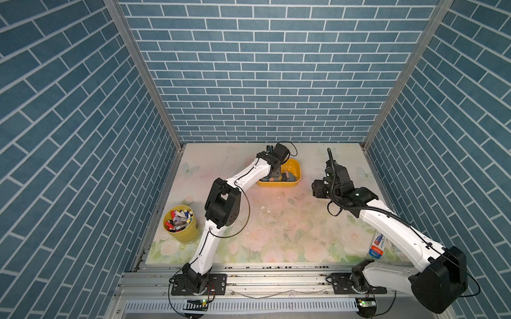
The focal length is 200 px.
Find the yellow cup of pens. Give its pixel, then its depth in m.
(179, 221), 0.806 m
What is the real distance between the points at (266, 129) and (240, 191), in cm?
65.8
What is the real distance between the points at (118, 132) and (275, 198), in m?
0.726
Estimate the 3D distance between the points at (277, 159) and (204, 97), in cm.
56.0
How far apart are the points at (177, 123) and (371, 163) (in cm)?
120.0
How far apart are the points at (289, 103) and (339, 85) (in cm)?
25.5
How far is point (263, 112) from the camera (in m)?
1.083
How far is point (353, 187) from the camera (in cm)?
62.0
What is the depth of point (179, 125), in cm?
115.8
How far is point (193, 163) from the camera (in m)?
1.140
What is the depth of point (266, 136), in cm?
122.3
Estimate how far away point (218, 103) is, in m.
1.037
